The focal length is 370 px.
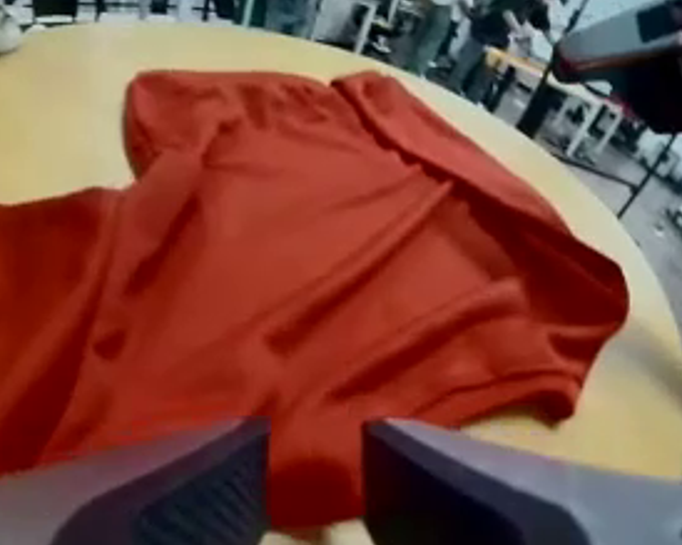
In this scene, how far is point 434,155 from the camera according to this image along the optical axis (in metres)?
0.359

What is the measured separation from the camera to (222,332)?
0.170 metres

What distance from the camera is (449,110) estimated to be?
61.7 cm

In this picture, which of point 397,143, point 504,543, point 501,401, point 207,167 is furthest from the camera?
point 397,143

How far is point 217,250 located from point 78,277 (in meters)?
0.078

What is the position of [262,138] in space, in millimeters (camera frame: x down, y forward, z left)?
(-119, 315, 70)

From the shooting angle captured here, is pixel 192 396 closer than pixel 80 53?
Yes

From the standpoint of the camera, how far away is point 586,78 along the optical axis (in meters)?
0.206

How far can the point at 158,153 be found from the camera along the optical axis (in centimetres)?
26.2

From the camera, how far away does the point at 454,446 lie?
0.309 feet

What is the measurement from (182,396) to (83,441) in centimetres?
4.8

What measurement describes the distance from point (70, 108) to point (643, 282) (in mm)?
628

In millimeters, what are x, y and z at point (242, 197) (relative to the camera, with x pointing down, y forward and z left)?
(-51, 249, 68)

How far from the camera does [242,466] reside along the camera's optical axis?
10.0 cm

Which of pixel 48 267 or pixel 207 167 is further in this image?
pixel 207 167

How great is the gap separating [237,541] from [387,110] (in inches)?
16.86

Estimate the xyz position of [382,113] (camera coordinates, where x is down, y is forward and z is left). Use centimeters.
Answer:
(-18.4, 40.9, -4.9)

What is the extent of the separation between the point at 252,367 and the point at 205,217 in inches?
4.27

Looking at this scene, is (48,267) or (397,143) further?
(397,143)

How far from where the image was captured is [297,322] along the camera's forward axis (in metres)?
0.184

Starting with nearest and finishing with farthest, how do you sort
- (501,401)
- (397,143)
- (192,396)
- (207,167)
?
(192,396)
(501,401)
(207,167)
(397,143)

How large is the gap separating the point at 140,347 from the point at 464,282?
205 millimetres

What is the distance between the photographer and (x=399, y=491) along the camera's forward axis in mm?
100
